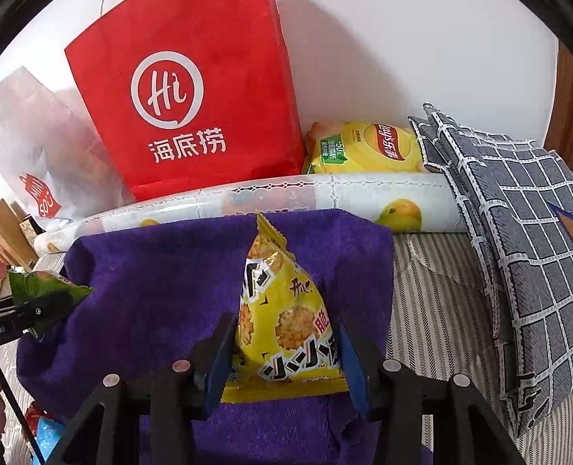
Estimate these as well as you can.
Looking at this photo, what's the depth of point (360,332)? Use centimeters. The camera depth at point (360,332) is 8.9 cm.
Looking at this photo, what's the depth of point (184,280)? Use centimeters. The camera depth at point (184,280) is 20.7 cm.
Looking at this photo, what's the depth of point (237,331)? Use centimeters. The camera depth at point (237,331) is 9.6 cm.
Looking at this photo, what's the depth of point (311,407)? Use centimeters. The camera depth at point (311,407) is 11.5 cm.
